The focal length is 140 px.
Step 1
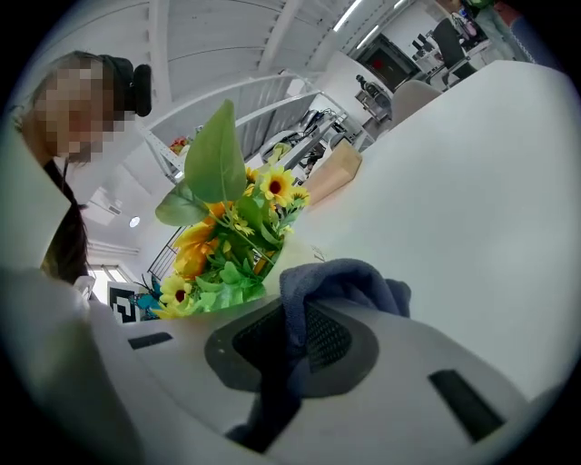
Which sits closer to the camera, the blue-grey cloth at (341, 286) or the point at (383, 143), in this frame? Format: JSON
{"value": "blue-grey cloth at (341, 286)"}
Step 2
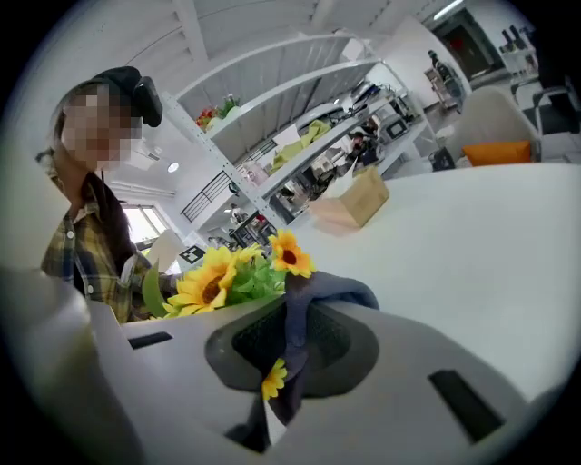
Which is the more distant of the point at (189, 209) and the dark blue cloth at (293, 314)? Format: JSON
{"value": "point at (189, 209)"}
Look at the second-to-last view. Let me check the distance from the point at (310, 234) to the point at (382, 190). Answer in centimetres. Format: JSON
{"value_cm": 18.8}
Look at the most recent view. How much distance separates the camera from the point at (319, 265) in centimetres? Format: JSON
{"value_cm": 28.9}
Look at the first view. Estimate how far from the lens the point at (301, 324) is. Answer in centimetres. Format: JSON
{"value_cm": 8.8}
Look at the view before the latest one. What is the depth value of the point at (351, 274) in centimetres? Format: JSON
{"value_cm": 9.7}
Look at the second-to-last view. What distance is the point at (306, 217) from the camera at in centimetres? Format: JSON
{"value_cm": 47.6}
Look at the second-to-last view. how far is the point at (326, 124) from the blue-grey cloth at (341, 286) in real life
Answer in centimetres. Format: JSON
{"value_cm": 153.7}
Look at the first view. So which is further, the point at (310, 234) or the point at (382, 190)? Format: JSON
{"value": "point at (310, 234)"}
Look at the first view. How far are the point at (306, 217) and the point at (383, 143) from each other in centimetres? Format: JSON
{"value_cm": 32.8}
